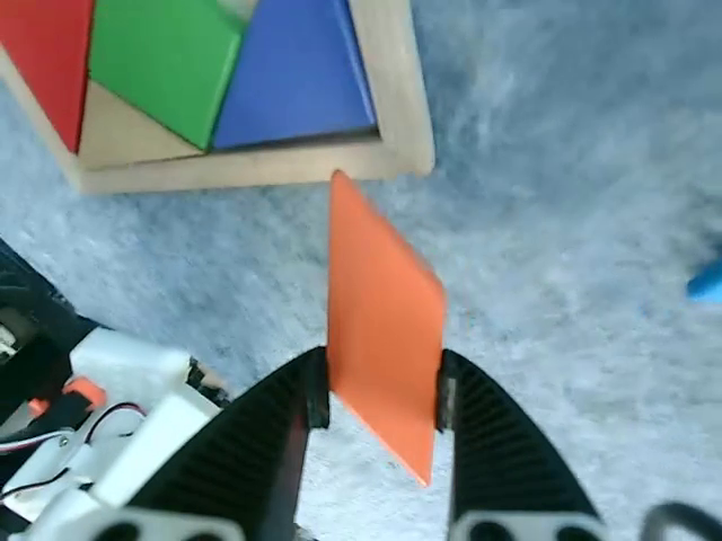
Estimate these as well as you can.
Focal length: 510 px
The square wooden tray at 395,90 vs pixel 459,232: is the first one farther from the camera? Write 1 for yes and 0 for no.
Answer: 0
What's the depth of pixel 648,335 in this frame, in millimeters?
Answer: 142 mm
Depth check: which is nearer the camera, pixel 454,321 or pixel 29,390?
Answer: Pixel 454,321
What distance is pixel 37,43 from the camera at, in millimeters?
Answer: 132 mm
